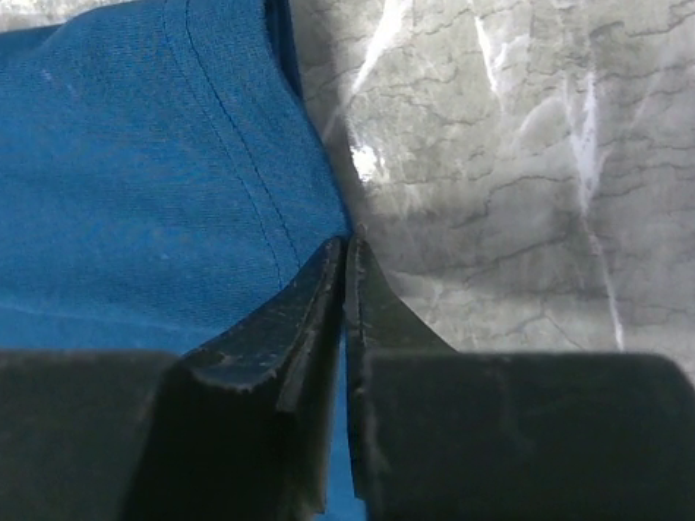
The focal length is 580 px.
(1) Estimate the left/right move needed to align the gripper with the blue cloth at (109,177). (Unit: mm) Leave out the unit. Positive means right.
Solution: -68
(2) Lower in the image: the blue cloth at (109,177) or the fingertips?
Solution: the fingertips
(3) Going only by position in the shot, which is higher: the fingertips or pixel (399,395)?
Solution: the fingertips
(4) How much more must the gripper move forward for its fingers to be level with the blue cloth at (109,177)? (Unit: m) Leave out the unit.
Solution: 0.023
